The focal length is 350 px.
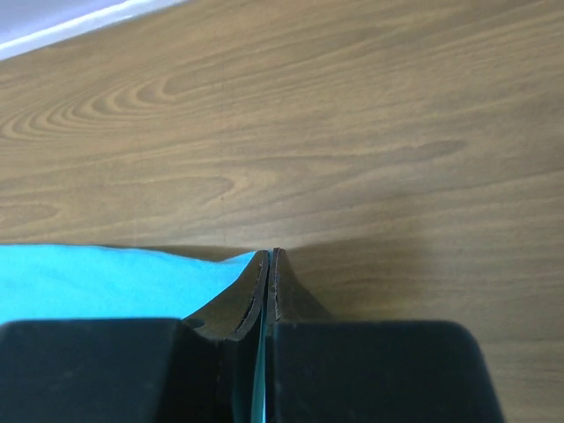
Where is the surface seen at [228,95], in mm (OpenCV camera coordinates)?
(-36, -78, 229)

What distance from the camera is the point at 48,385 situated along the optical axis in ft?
0.10

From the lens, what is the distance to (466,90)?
0.18 m

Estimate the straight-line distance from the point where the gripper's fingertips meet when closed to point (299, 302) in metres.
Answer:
0.06

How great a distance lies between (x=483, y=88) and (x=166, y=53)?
20.7 centimetres

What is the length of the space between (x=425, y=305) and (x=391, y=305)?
0.055 feet

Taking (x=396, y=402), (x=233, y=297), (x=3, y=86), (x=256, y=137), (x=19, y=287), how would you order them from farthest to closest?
(x=3, y=86) > (x=19, y=287) > (x=256, y=137) > (x=233, y=297) > (x=396, y=402)

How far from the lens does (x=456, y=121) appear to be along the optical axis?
18.3 cm

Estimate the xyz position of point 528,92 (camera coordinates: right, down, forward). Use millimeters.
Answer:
(123, -62, 173)

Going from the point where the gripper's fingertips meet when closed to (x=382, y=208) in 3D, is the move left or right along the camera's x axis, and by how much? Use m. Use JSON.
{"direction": "right", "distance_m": 0.060}

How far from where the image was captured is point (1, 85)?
0.30 metres

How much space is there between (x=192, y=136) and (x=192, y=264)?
0.09 metres

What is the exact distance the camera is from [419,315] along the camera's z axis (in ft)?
0.60

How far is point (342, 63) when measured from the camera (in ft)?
0.68

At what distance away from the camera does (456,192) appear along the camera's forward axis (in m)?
0.18

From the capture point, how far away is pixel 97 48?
10.63 inches

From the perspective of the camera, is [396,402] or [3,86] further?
[3,86]

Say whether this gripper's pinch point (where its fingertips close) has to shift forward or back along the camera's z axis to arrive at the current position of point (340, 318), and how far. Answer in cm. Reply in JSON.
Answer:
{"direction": "forward", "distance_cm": 4.5}

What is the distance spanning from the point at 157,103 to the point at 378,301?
0.20 metres

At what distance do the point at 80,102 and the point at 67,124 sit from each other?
0.068ft

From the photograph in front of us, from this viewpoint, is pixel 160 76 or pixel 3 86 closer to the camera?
pixel 160 76

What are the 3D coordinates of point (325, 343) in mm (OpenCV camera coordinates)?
(4, 12, 32)

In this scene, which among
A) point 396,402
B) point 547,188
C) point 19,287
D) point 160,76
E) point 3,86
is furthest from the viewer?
point 3,86

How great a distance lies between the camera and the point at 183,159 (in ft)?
0.77

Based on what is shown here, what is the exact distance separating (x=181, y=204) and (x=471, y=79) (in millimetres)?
186

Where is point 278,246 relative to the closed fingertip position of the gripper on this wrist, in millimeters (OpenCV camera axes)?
(2, 0, 60)
